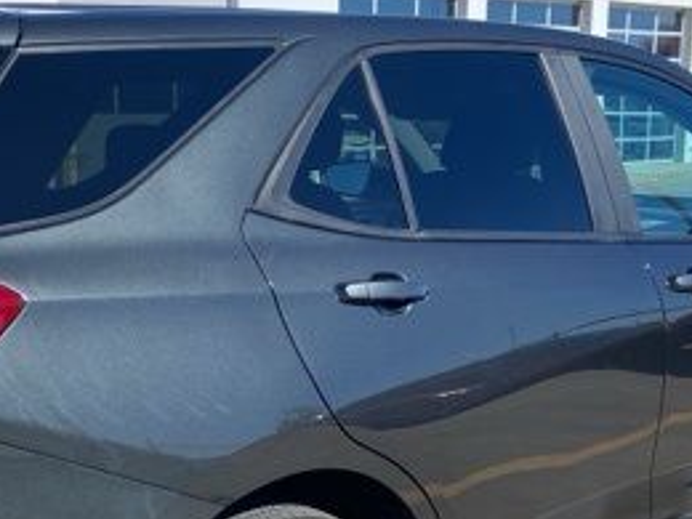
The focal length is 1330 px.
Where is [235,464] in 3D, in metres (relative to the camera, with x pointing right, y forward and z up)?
(-0.22, 2.57, -0.40)

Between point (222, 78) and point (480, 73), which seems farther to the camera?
point (480, 73)

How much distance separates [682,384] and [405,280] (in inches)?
44.0

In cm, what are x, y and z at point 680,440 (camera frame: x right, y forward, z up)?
(93, 374, -51)

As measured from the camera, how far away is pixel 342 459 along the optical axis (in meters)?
2.78

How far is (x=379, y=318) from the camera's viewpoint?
2912 mm

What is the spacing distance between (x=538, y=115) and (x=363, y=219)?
0.81 meters

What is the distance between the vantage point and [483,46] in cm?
354

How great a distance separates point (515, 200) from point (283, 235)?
0.84 metres

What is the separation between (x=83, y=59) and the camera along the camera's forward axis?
265 cm

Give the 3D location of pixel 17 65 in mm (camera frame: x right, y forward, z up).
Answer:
(-632, 2551, 372)

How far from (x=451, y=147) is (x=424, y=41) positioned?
0.90ft

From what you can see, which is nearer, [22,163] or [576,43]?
[22,163]

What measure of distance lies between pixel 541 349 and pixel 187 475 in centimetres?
111

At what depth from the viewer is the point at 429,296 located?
3028 millimetres

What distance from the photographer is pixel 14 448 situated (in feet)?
7.51

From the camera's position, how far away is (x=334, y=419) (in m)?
2.75

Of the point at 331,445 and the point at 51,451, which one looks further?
the point at 331,445

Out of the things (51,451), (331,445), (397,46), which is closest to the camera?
(51,451)

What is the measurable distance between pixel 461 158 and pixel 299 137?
22.7 inches

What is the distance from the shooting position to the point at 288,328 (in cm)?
272

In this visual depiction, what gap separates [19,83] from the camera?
2536mm

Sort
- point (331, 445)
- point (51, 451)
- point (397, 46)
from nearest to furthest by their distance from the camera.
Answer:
point (51, 451)
point (331, 445)
point (397, 46)
